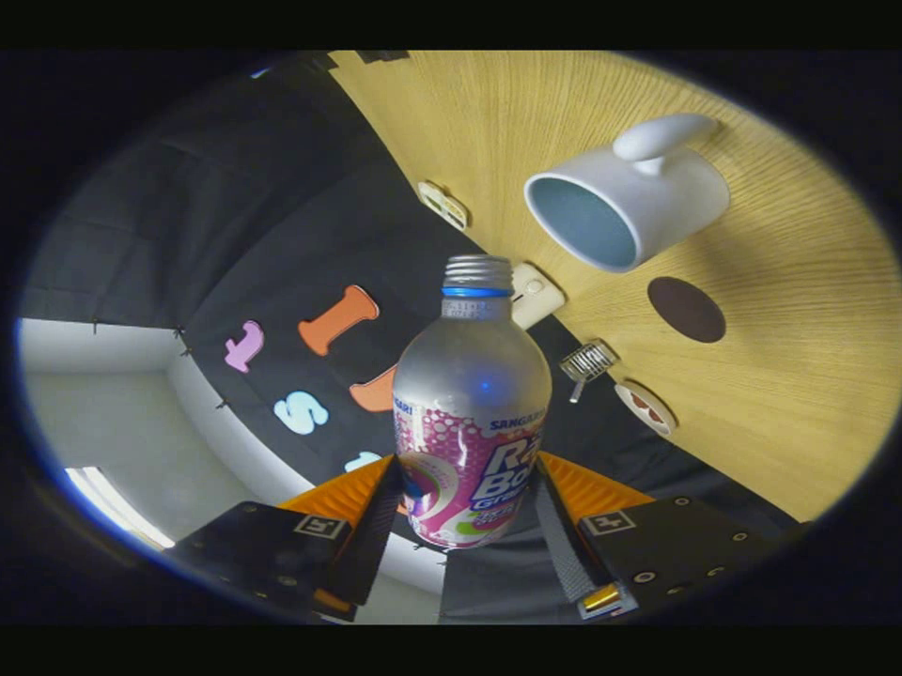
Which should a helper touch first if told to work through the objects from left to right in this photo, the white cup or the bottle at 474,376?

the bottle

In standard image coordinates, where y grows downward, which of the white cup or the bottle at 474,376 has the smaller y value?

the white cup

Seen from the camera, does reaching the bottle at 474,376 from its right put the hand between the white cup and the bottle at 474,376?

yes

